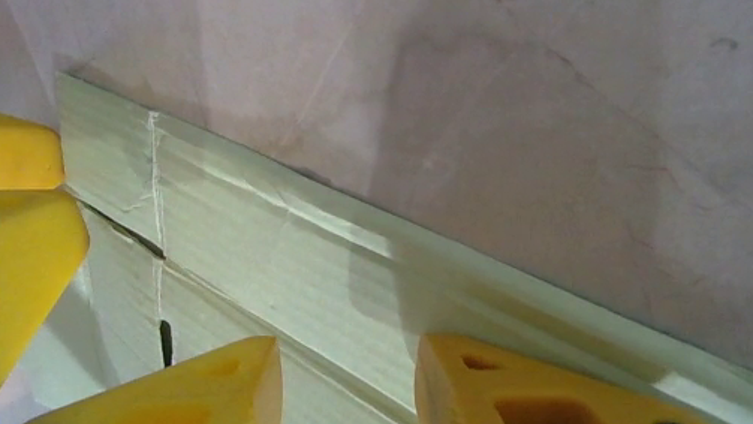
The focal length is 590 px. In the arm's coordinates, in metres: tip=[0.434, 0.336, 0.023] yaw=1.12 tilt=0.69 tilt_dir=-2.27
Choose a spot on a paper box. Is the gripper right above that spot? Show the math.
Paper box: pixel (288, 234)
Where the gripper would land: (388, 337)
Offset right in the image ≈ -0.023 m
Offset up in the image ≈ 0.012 m
Image right, in the arm's axes = (cos(yaw), sin(yaw)) = (cos(1.12), sin(1.12)) = (0.436, 0.900)
Image up, in the arm's axes = (-sin(yaw), cos(yaw)) = (-0.900, 0.436)
Move = offset right * image right + offset up * image up = -0.023 * (0.436, 0.900) + 0.012 * (-0.900, 0.436) = (-0.021, -0.015) m
Target = tip + move = (0.434, 0.336) + (-0.021, -0.015) = (0.413, 0.321) m
Length of the move = sqrt((-0.021)^2 + (-0.015)^2) = 0.026 m
Lined up (within 0.02 m)? 0.026 >= 0.02, so no
